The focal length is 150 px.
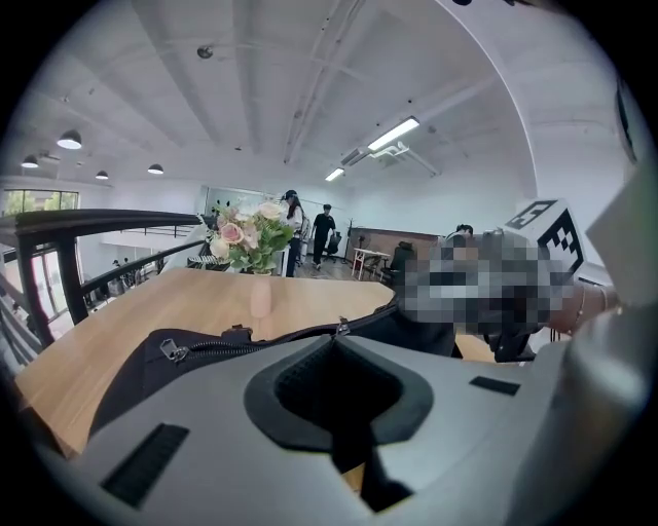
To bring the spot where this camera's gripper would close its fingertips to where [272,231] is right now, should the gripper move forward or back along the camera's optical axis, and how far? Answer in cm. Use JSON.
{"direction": "forward", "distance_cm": 22.4}

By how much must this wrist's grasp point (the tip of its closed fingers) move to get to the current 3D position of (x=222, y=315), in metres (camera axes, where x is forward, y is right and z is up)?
(0.252, -0.299, -0.098)

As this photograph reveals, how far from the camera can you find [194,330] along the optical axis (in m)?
0.276

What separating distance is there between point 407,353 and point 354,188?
6.289 metres

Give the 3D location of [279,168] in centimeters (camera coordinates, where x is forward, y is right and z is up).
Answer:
(503.7, -183.0, 335.8)

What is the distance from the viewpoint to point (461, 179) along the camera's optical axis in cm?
227.1

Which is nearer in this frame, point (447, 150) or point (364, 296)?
point (364, 296)

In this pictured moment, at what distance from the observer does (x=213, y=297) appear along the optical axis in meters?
0.437

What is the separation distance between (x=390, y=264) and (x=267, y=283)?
12.741 ft

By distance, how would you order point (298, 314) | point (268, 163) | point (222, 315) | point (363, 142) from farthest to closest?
1. point (268, 163)
2. point (363, 142)
3. point (298, 314)
4. point (222, 315)

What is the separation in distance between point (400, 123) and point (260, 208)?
2724mm

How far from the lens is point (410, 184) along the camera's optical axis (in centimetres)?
341.7

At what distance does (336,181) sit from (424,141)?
3.646 metres

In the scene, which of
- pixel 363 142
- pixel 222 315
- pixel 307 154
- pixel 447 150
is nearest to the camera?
pixel 222 315

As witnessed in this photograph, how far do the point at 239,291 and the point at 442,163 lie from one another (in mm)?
4125

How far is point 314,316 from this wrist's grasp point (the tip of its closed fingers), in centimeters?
37.8

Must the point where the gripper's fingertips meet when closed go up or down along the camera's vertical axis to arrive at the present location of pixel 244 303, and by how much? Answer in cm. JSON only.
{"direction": "down", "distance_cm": 8.5}

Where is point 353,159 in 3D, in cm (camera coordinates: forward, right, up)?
(311.7, 53.9, 228.4)

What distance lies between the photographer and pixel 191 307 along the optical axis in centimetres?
34.9

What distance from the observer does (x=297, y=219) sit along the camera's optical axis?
2.400 meters

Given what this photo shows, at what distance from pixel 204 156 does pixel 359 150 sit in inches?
200.47

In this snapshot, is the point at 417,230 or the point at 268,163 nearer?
the point at 417,230

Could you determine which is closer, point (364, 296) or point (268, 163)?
point (364, 296)

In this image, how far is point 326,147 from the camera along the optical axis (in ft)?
12.459

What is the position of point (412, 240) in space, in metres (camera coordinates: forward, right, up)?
(3.396, 1.979, 0.468)

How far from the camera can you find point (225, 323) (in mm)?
339

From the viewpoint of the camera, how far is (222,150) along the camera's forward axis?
402.9 centimetres
